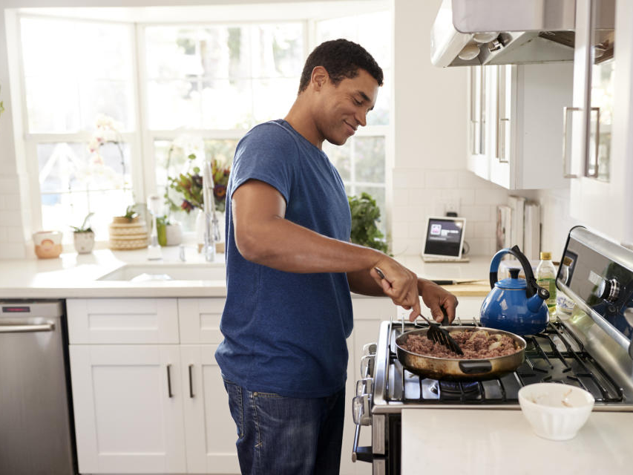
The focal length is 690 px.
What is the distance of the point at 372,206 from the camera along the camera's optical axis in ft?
11.5

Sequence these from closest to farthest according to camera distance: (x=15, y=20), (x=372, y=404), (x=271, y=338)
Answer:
1. (x=372, y=404)
2. (x=271, y=338)
3. (x=15, y=20)

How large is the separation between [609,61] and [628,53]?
0.10 metres

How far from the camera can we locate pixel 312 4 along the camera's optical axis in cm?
353

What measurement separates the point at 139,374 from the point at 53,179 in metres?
1.45

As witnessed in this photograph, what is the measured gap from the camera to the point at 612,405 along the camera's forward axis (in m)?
1.32

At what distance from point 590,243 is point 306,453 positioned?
91cm

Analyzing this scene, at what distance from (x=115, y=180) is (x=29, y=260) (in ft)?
2.14

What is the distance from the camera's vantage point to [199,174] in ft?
12.1

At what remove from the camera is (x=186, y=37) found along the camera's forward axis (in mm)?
3886

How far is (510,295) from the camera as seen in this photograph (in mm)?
1783

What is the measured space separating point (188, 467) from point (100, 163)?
1.73 meters

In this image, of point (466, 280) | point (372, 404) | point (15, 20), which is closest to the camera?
point (372, 404)

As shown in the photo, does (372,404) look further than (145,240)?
No

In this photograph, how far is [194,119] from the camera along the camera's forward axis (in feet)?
12.9

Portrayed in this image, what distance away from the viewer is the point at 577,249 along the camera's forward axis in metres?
1.87

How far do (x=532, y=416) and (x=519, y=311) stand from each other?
1.98ft

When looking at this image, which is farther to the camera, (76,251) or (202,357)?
(76,251)

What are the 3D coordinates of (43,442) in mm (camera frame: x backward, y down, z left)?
(-3039, 902, 1200)

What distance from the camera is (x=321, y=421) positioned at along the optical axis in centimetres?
180

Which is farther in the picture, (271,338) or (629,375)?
(271,338)

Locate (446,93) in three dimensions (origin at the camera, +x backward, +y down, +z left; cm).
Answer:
(-339, -71, -64)

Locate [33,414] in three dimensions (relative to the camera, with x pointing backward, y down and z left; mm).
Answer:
(-3010, 771, 1231)
